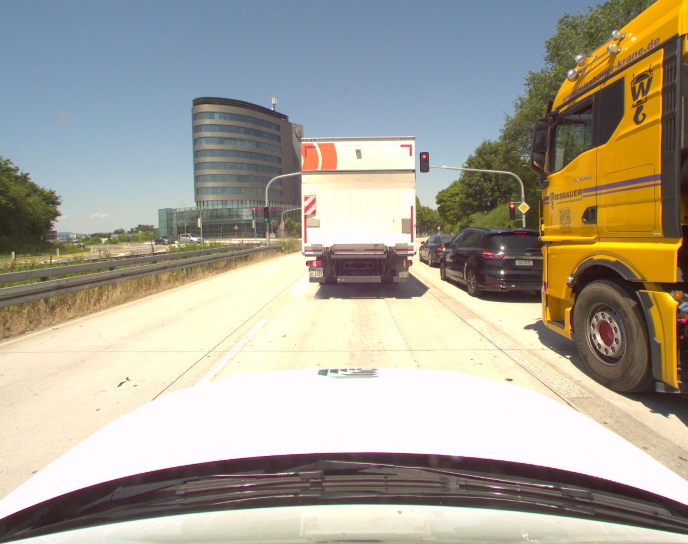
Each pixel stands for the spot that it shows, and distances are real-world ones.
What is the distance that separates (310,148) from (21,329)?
613 cm

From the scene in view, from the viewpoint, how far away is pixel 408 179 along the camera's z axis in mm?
7874

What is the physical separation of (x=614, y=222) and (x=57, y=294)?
8.89m

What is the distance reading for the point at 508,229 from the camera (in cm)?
825

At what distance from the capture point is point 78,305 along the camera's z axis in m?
7.64

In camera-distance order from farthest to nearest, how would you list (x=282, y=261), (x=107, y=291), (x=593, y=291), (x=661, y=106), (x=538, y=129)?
1. (x=282, y=261)
2. (x=107, y=291)
3. (x=538, y=129)
4. (x=593, y=291)
5. (x=661, y=106)

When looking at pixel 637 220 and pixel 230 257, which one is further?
pixel 230 257

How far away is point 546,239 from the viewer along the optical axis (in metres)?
4.75

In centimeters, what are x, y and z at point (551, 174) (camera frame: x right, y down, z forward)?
(263, -122, 458)

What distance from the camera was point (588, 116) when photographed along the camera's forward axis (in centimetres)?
380

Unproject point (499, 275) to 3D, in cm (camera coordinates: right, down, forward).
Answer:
(332, 3, 797)

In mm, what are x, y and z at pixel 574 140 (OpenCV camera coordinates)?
(2746, -1553, 4256)

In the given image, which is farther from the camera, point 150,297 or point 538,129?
point 150,297

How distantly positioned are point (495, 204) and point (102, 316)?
165 ft

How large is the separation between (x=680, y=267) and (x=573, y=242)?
43.5 inches

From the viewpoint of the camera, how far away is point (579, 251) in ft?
13.4

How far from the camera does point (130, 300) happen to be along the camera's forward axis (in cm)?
881

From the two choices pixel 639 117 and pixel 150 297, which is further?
pixel 150 297

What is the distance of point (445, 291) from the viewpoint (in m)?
9.57

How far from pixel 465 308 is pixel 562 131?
3948mm

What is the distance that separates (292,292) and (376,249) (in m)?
2.68

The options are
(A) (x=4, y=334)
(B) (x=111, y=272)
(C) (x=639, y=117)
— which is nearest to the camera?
(C) (x=639, y=117)

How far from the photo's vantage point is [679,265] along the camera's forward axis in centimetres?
324
